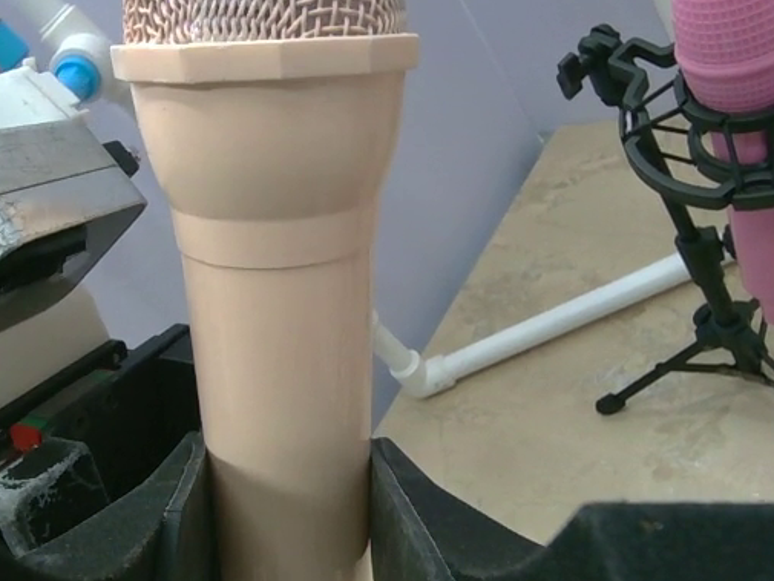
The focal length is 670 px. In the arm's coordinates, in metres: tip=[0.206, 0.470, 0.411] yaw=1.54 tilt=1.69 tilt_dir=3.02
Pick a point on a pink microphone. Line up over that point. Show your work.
Pink microphone: at (745, 16)
Spot straight below the gripper: (294, 445)
Gap right in the picture: about 0.162 m
Gap up in the picture: about 0.137 m
Picture right, in the arm's axes = (cos(yaw), sin(yaw)) = (cos(1.54), sin(1.54)) = (0.031, 1.000)
Picture up, in the arm's axes = (-sin(yaw), cos(yaw)) = (-1.000, 0.031)
Move = gap right * picture right + gap up * picture up = 0.162 * (0.031, 1.000) + 0.137 * (-1.000, 0.031) = (-0.132, 0.166) m
Goal = tip + move = (0.206, 0.470) + (-0.132, 0.166) = (0.074, 0.636) m
Length of the move = sqrt((-0.132)^2 + 0.166^2) = 0.212 m
Lined up to begin with (within 0.02 m)? 0.212 >= 0.02, so no
